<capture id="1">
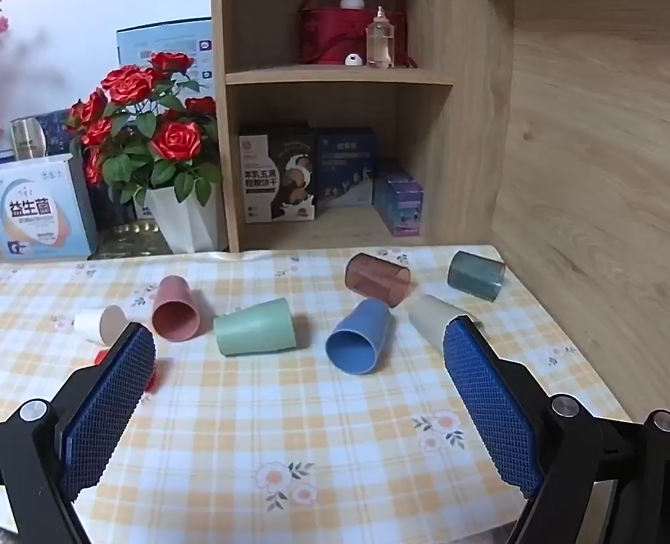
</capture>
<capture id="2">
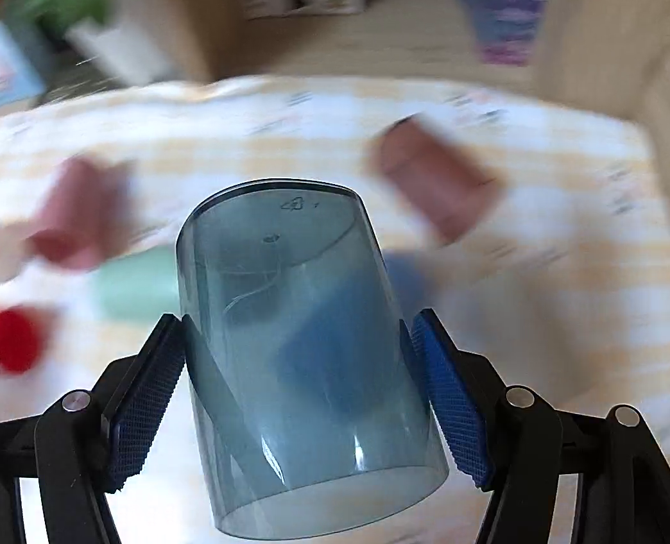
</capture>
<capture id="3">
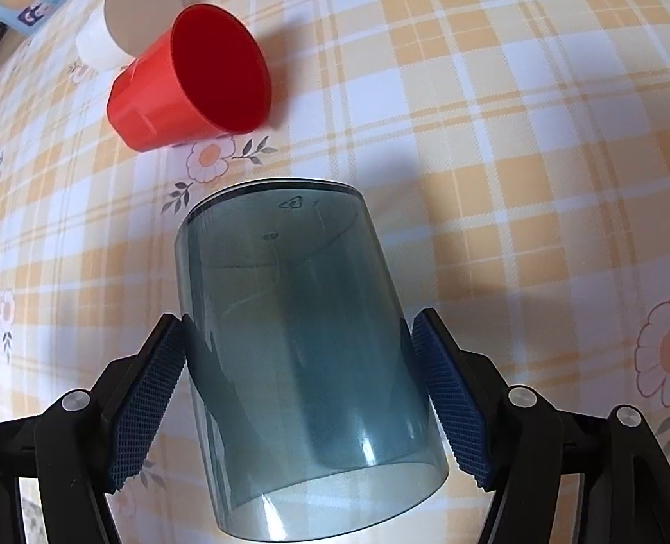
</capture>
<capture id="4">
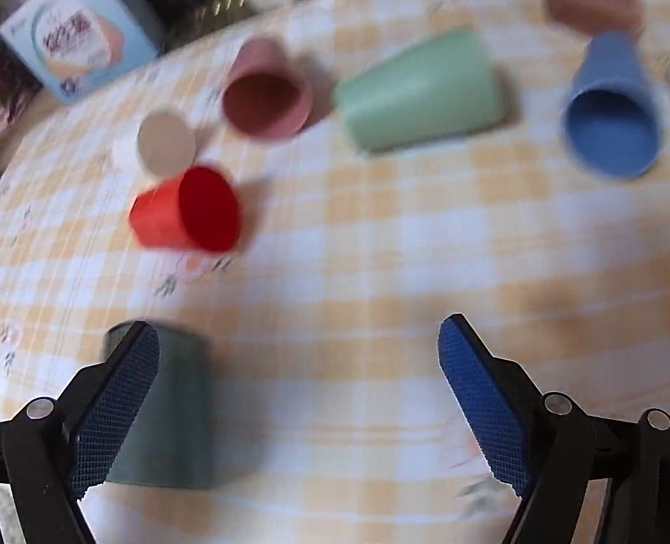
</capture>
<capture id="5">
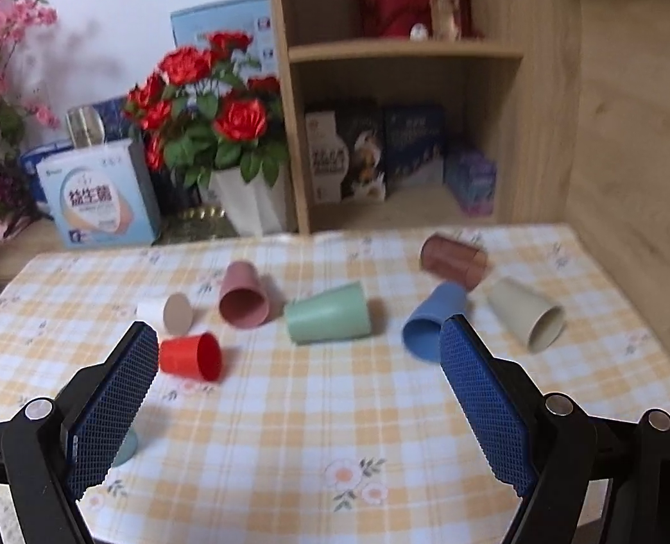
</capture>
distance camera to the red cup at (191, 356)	17.5 inches.
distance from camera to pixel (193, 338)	18.2 inches.
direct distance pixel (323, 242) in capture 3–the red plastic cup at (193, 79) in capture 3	4.0 inches.
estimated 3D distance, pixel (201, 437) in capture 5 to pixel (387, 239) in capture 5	18.9 inches.
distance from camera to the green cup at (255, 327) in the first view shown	20.5 inches.
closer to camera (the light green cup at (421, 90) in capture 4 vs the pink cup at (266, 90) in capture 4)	The light green cup.
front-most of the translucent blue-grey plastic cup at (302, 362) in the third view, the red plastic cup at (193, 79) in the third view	The translucent blue-grey plastic cup.
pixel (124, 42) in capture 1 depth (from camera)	28.5 inches.
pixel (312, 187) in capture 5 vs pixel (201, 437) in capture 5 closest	Pixel (201, 437) in capture 5.
